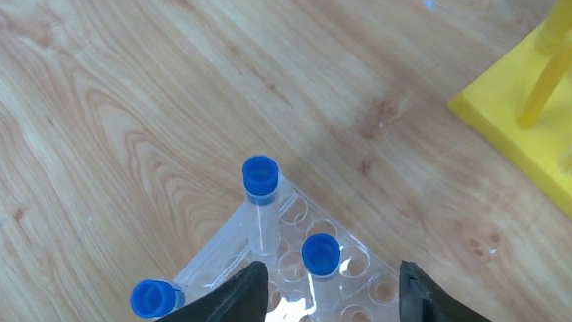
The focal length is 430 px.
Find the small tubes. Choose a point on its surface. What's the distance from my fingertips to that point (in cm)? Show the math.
Where the fingertips would meet: pixel (333, 273), depth ≈ 14.9 cm
Small tubes: pixel (321, 255), depth ≈ 13.9 cm
Forward = object depth − fingertip depth = 13.9 − 14.9 = -1.0 cm
Right of the fingertips ≈ -0.4 cm
Down from the fingertips ≈ -0.7 cm
Straight-line distance = √(forward² + right² + down²) = √((-1.0)² + (-0.4)² + (-0.7)²) = 1.3 cm
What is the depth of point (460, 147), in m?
0.23
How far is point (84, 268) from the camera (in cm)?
23.9
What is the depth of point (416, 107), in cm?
24.2
